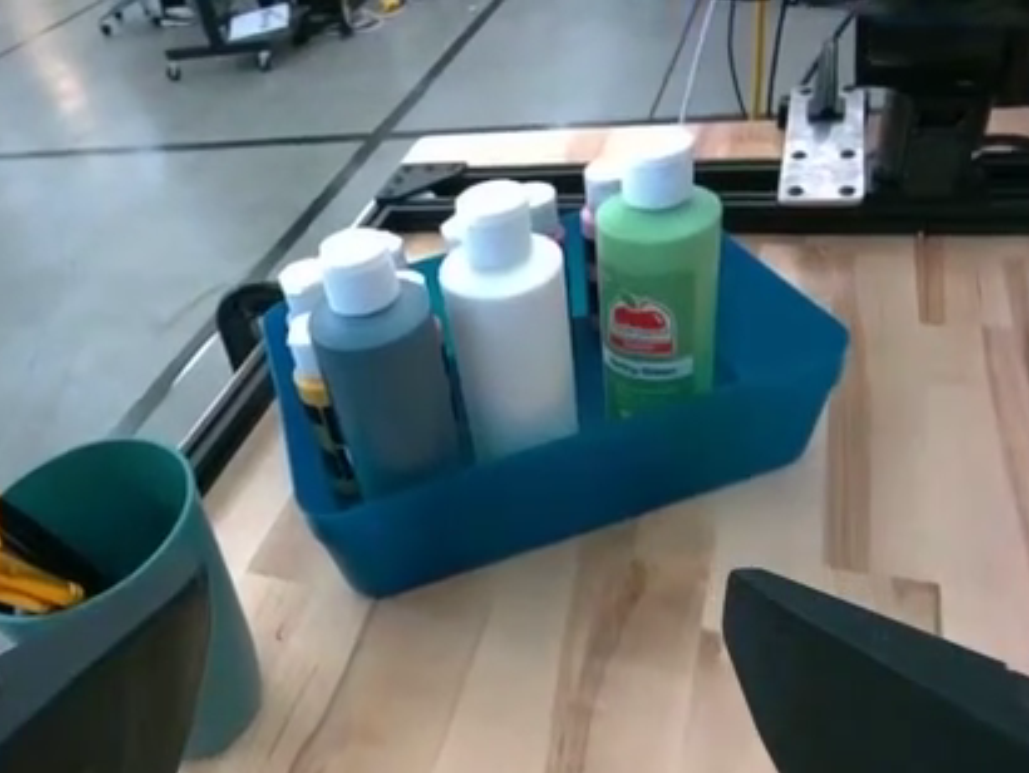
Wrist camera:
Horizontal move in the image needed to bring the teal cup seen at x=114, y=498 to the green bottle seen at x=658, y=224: right.
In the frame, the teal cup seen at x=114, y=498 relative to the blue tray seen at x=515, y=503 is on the left.
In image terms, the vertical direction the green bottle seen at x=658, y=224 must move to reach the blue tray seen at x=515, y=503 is down.
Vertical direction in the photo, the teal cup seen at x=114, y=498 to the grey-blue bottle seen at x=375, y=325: up.
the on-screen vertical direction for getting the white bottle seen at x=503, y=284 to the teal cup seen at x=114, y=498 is down
